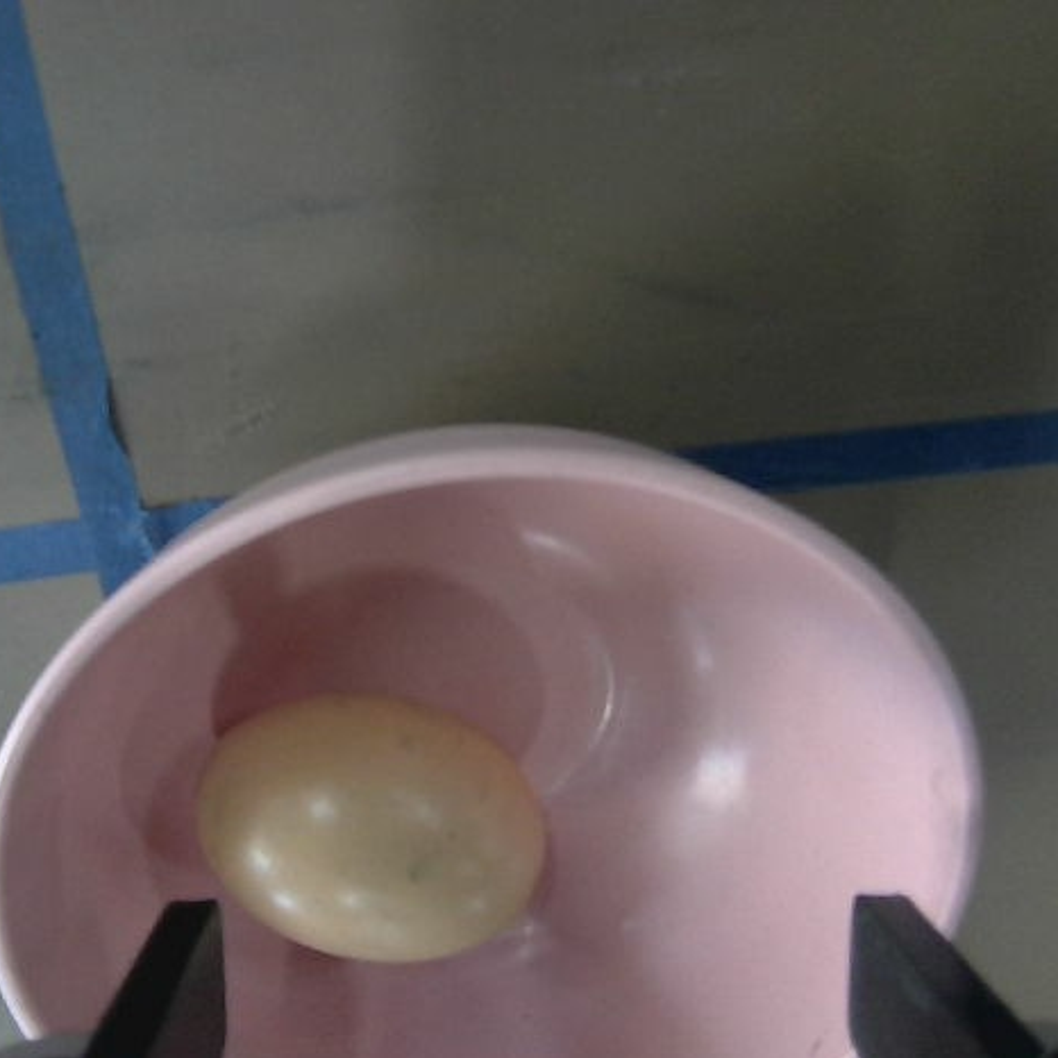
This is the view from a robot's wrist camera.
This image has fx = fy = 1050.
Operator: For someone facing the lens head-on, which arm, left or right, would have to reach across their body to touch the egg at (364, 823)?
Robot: left
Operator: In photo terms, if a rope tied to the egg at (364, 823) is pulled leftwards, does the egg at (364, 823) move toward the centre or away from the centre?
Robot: away from the centre
